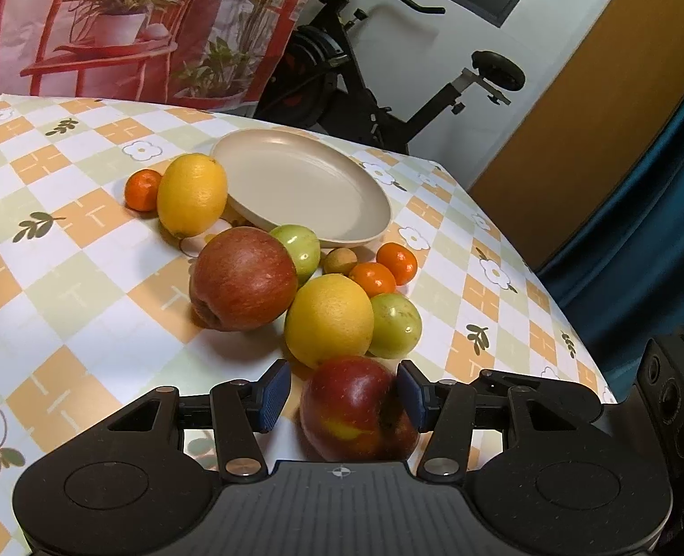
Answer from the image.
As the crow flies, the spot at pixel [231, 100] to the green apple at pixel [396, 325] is 1.184m.
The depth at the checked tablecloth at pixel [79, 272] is 0.177m.
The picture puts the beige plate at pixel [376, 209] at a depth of 0.365m.
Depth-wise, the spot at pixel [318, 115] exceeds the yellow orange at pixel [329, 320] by 1.084m.
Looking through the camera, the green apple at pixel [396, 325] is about 0.223m away.
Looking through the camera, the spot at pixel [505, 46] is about 1.031m away.
